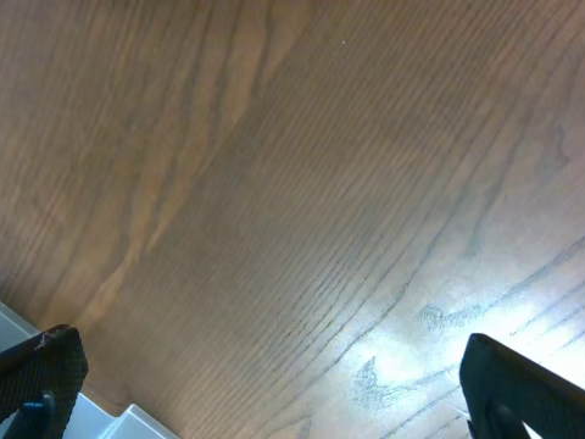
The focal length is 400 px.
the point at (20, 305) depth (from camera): 33.1 centimeters
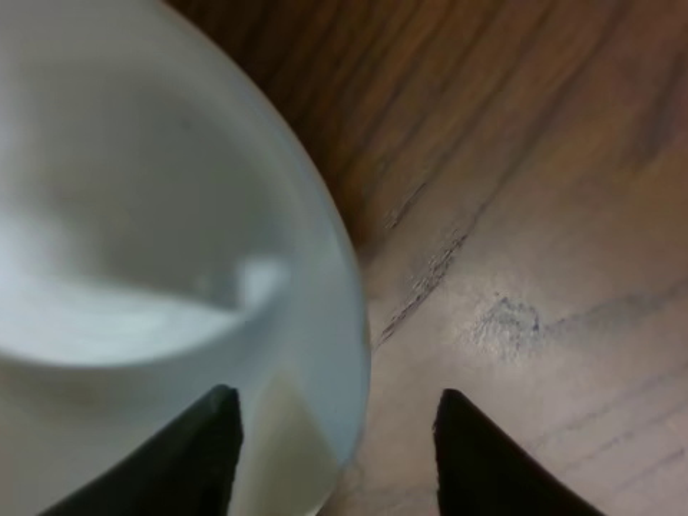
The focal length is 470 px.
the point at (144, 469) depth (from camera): 6.5 centimeters
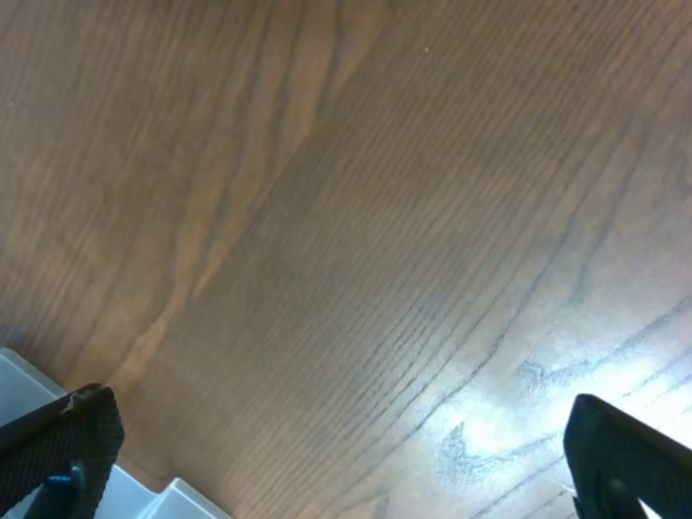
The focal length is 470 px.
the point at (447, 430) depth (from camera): 29.5 centimeters
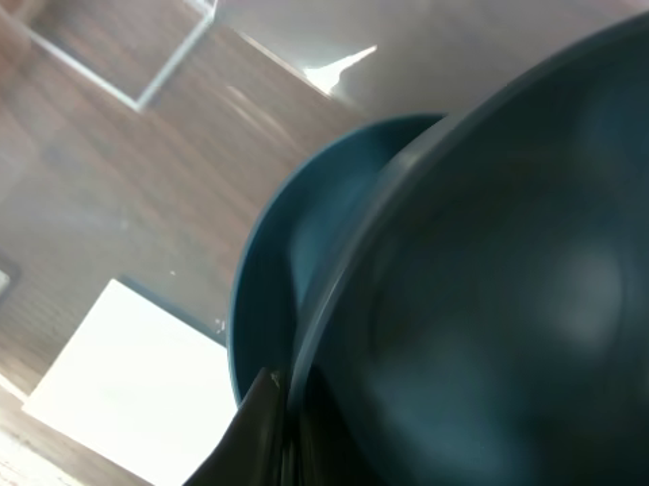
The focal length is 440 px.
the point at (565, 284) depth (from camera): 14.2 centimeters
